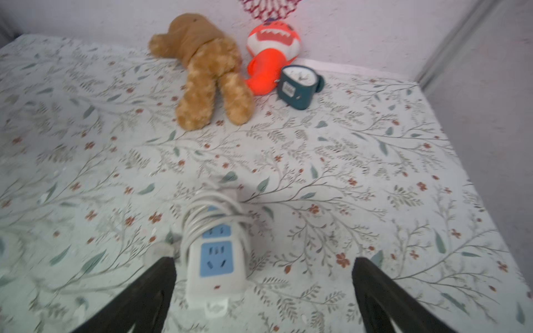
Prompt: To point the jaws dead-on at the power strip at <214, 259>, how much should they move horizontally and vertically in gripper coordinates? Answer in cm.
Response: Go 5.5 centimeters to the left and 9.0 centimeters down.

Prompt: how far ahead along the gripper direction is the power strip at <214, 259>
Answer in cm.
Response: Around 7.4 centimeters forward.

